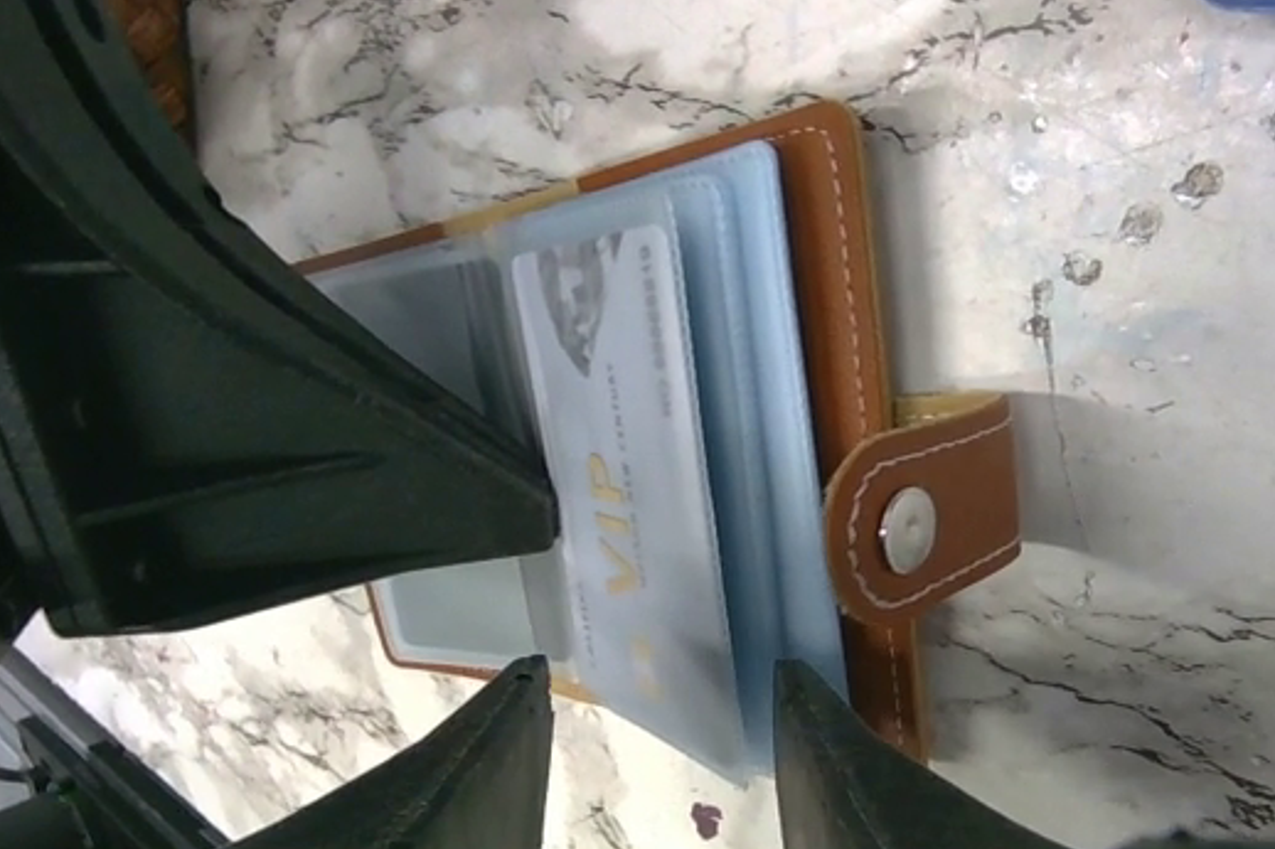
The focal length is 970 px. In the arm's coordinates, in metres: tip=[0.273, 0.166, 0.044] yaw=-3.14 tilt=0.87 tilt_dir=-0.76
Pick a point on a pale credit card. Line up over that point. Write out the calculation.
Pale credit card: pixel (599, 301)
Spot straight below the gripper: (714, 652)
Offset right in the image ≈ -0.022 m
Offset up in the image ≈ 0.055 m
Image right, in the arm's axes = (cos(yaw), sin(yaw)) = (cos(-3.14), sin(-3.14)) = (-1.000, -0.002)
Image up, in the arm's axes = (-sin(yaw), cos(yaw)) = (0.002, -1.000)
Move = offset right × image right + offset up × image up = -0.022 × (-1.000, -0.002) + 0.055 × (0.002, -1.000) = (0.022, -0.055) m
Target = tip + move = (0.273, 0.166) + (0.022, -0.055) = (0.295, 0.111) m
Length of the move = √(0.022² + (-0.055)²) = 0.059 m
Lined up before moving (within 0.02 m)? 0.059 ≥ 0.02, so no
